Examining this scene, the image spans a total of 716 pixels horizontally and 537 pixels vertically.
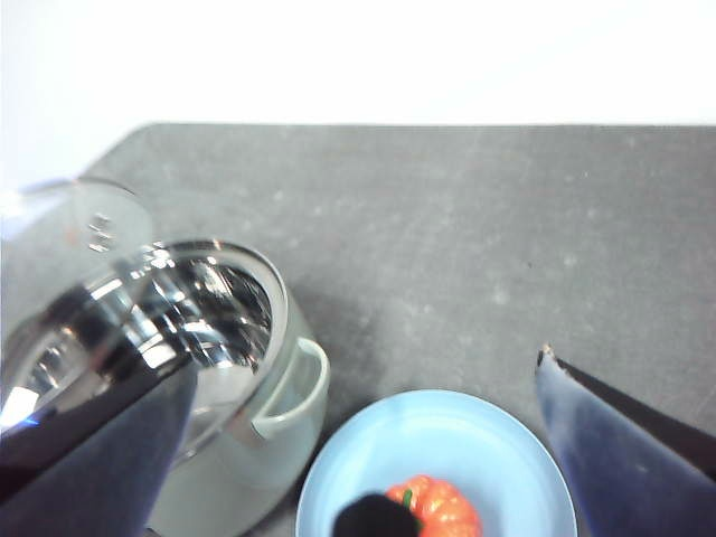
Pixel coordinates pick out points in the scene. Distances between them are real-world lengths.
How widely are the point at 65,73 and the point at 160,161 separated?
31.4 centimetres

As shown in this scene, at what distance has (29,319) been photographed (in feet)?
1.386

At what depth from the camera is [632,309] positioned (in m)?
0.480

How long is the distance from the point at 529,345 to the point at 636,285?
0.126 meters

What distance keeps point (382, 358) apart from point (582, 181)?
13.49 inches

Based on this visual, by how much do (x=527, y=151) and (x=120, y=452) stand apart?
68.2 centimetres

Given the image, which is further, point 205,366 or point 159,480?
point 205,366

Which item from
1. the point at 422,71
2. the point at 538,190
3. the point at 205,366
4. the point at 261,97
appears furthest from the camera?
the point at 261,97

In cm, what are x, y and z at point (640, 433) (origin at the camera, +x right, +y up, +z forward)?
(4.8, -2.9, 9.0)

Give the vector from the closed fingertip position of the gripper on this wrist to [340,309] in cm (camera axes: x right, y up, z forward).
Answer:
(-2.9, -2.1, 42.2)

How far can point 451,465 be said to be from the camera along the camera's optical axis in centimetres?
40.7

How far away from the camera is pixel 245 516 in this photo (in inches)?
14.59

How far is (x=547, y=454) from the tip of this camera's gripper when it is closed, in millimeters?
300

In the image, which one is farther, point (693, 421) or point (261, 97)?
point (261, 97)

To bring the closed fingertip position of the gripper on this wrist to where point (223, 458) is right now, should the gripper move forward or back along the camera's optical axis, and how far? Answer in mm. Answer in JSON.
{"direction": "forward", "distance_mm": 196}

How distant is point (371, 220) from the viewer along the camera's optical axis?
2.149 ft

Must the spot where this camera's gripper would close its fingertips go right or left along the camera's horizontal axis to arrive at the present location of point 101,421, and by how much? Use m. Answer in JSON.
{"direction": "left", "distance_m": 0.047}

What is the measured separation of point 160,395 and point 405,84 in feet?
2.412

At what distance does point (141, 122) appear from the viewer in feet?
3.354

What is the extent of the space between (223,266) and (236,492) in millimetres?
189

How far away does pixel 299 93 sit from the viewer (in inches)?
33.33

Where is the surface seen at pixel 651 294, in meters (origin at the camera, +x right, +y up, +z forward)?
(0.273, -0.027, 0.487)

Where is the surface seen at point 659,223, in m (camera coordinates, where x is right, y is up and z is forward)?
(0.317, 0.048, 0.550)

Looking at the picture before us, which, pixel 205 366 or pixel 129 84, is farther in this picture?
pixel 129 84

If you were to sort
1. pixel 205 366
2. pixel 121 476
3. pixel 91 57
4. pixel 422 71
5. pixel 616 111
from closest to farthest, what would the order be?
pixel 121 476 < pixel 205 366 < pixel 616 111 < pixel 422 71 < pixel 91 57

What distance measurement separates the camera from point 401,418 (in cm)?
43.4

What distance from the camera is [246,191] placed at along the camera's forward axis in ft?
2.499
